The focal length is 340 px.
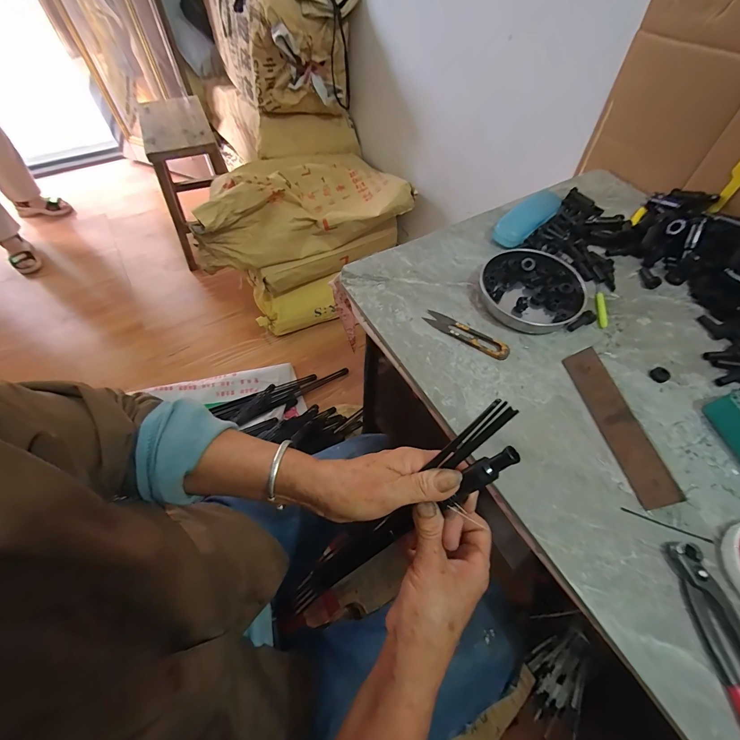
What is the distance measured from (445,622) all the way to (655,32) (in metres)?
0.89

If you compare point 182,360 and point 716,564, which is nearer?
point 716,564

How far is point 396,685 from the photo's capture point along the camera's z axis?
0.24m

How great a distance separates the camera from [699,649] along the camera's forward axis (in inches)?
11.50

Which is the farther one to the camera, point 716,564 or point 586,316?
point 586,316

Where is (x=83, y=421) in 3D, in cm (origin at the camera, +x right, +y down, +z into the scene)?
(-22.0, 4.0, 26.3)

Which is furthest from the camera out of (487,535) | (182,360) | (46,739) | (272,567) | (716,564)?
(182,360)

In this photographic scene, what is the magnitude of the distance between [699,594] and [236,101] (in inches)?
78.78

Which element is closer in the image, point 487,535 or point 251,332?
point 487,535

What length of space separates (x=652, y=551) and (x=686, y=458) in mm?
122

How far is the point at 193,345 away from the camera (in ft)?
4.74

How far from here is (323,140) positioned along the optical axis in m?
1.40

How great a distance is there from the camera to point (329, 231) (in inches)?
46.80

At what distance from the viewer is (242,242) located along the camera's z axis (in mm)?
1130

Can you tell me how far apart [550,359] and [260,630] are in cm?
45.6

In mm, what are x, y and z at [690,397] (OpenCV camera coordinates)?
(392, 34, 421)

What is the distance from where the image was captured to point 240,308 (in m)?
1.50

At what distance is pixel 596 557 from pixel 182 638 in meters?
0.35

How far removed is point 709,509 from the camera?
35.3 cm

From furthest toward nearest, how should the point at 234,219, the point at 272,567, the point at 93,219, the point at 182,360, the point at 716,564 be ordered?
the point at 93,219, the point at 182,360, the point at 234,219, the point at 272,567, the point at 716,564

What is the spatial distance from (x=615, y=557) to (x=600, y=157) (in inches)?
29.81

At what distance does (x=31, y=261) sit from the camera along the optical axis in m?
1.66

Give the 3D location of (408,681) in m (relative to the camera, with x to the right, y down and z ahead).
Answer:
(0.026, 0.212, 0.234)
